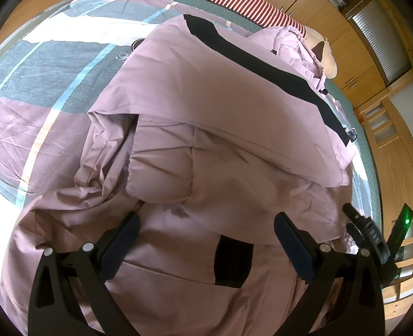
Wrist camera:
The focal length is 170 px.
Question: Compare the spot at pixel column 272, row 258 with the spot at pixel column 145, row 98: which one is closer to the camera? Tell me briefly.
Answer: Closer: the spot at pixel column 145, row 98

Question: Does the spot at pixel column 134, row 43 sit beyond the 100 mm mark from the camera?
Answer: yes

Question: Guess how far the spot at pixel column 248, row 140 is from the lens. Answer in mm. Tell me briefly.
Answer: It's 129 mm away.

